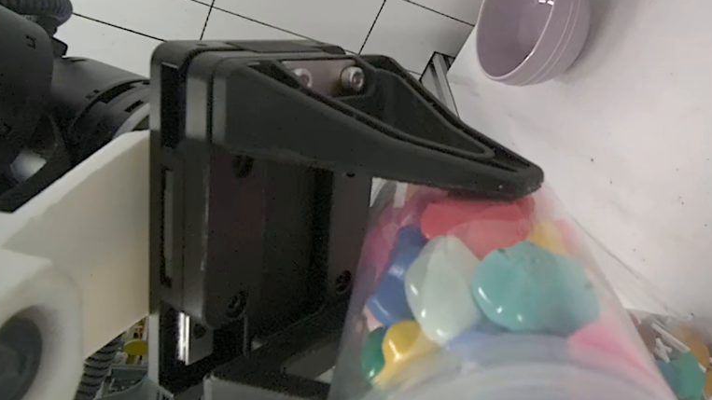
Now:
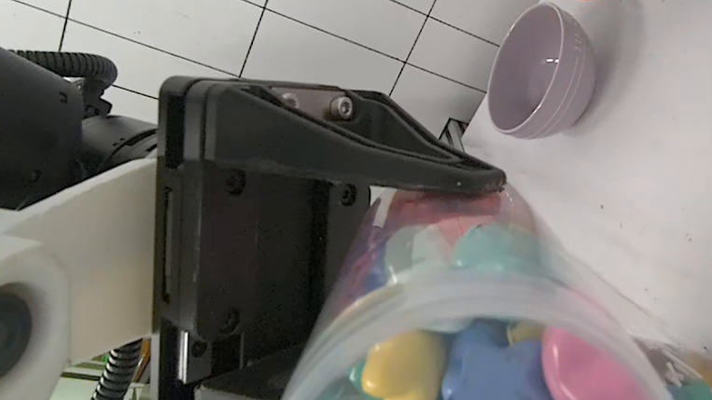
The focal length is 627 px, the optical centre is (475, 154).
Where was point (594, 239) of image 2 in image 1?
[583, 192]
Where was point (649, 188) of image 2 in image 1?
[642, 145]
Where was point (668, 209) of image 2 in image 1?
[661, 169]
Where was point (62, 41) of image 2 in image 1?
out of view
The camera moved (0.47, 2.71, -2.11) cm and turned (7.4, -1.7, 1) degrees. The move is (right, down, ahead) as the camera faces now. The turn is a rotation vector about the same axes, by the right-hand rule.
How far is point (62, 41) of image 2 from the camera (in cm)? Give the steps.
In image 1: out of view, so can't triangulate
Depth by eye ≈ 63.4 cm
